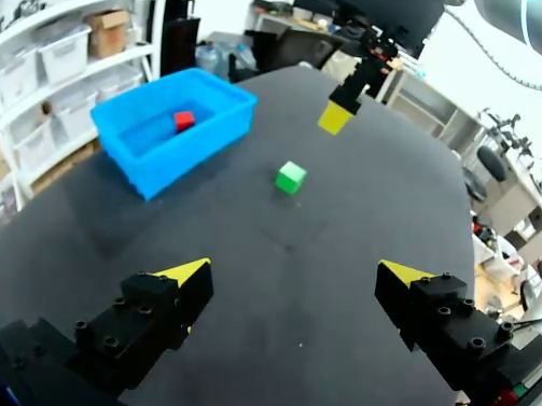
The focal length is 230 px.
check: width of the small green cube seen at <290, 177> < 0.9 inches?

no

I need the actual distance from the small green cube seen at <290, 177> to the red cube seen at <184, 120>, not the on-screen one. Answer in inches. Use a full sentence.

The direct distance between the small green cube seen at <290, 177> and the red cube seen at <184, 120> works out to 7.5 inches.

